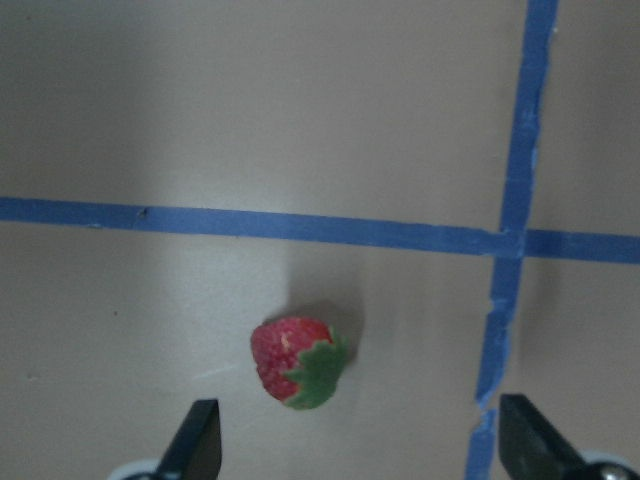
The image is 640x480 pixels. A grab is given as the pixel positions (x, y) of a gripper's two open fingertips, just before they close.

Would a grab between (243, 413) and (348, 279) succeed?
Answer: Yes

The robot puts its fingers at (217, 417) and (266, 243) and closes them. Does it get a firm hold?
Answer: No

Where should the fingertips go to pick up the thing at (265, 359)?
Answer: [[277, 431], [331, 277]]

